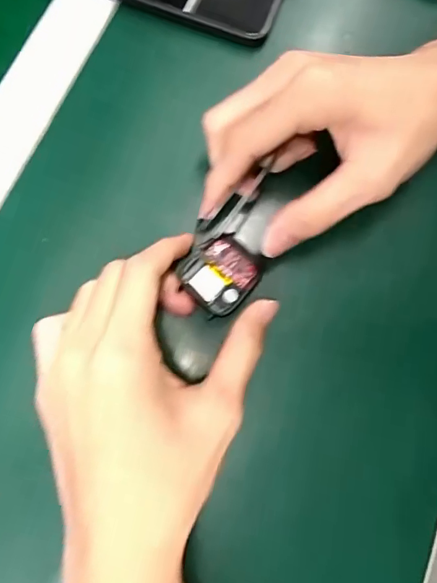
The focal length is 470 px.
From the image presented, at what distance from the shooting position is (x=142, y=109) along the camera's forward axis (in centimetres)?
35.2

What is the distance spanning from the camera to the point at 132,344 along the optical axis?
0.213 m

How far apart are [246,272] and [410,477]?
0.559 feet

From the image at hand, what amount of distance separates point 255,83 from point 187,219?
189 millimetres

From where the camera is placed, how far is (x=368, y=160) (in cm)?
23.1

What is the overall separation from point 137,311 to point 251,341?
0.068m

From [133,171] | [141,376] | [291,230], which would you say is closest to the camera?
[141,376]

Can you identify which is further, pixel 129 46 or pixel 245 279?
pixel 129 46

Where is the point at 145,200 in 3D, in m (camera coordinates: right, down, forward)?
(-0.064, -0.082, 0.402)

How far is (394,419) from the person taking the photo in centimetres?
33.3

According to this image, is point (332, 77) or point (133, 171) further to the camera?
point (133, 171)

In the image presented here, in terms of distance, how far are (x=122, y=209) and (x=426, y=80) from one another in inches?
10.35

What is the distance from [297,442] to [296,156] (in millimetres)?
192

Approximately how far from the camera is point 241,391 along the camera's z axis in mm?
239

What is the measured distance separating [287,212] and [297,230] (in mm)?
11

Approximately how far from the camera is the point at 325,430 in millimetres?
339

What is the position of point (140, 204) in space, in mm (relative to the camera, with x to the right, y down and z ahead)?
(-69, -79, 403)

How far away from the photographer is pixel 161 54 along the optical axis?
313 mm

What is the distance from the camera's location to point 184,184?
1.287ft

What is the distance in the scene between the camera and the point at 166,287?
26.6 cm

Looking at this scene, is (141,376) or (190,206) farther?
(190,206)

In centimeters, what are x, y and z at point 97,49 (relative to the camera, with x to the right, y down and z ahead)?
(-8.9, -17.8, 31.6)

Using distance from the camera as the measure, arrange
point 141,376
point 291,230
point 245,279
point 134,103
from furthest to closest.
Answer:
point 134,103 → point 245,279 → point 291,230 → point 141,376
